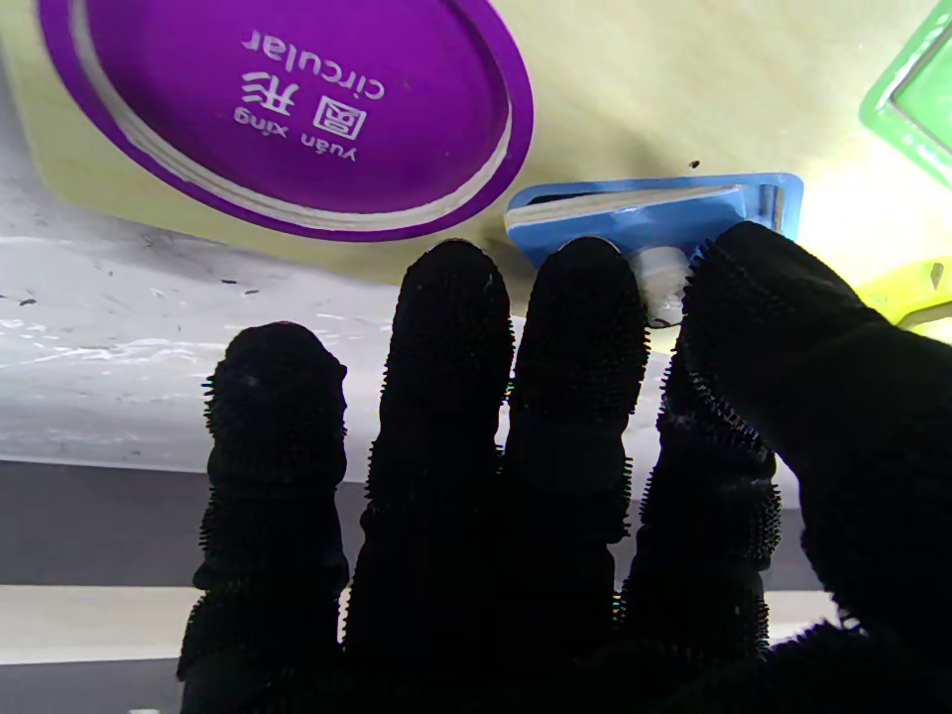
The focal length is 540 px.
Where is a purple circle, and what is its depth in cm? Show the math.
Position in the image: (337, 102)
Opposite edges: (92, 120), (532, 120)
Apparent size = 532 - 92 = 440 px
Actual size ≈ 5.0 cm
Distance = focal length * actual size / apparent size = 540 * 5.0 / 440 = 6.1 cm
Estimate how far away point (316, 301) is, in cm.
11.8
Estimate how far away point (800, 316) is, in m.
0.067
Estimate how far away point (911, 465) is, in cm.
5.1
